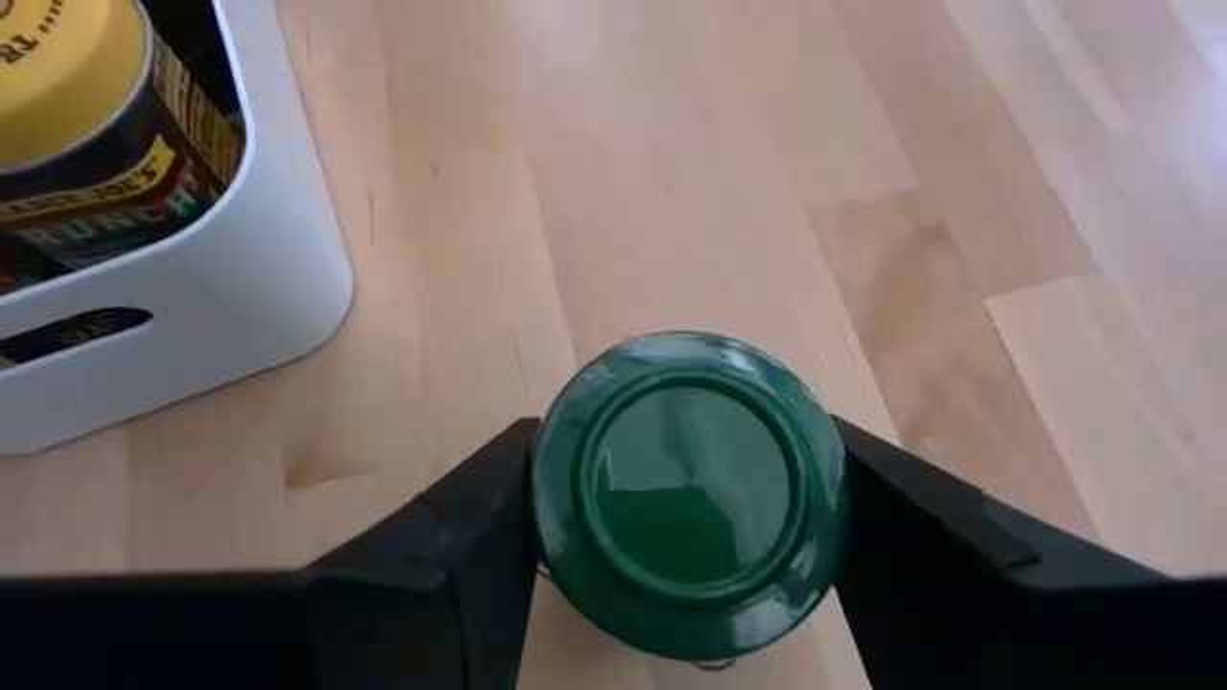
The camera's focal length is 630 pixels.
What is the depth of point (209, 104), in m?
0.141
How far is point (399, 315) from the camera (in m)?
0.209
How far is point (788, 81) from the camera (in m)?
0.247
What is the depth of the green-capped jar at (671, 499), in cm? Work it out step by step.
Physical size ≈ 4.1 cm
Edges: (533, 499), (846, 499)
Size in the image = 846 − 533 = 313 px
Distance = focal length × physical size / size in the image = 630 × 4.1 / 313 = 8.3 cm
